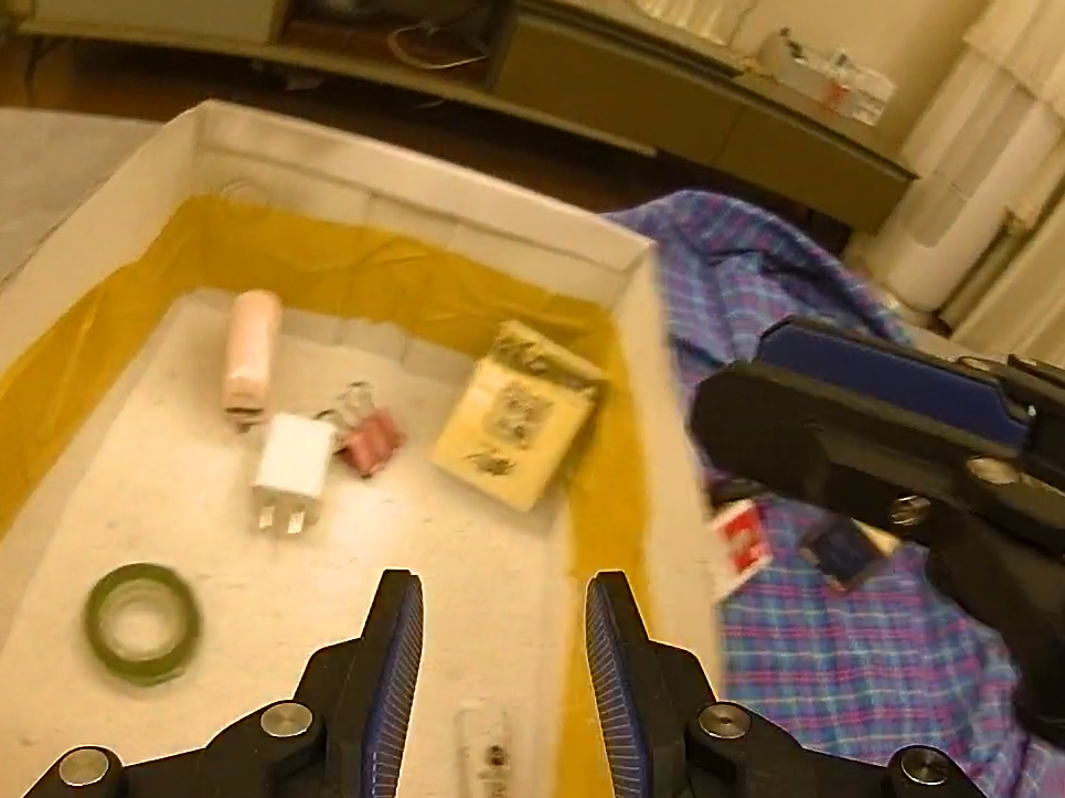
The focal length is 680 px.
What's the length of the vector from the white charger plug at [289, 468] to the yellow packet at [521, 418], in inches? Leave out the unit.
4.1
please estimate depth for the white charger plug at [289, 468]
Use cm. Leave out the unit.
28.1
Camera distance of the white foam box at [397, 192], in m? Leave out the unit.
0.292
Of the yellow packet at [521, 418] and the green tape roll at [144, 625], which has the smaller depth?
green tape roll
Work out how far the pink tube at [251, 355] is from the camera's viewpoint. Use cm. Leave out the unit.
29.6
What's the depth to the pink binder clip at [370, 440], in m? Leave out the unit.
0.317
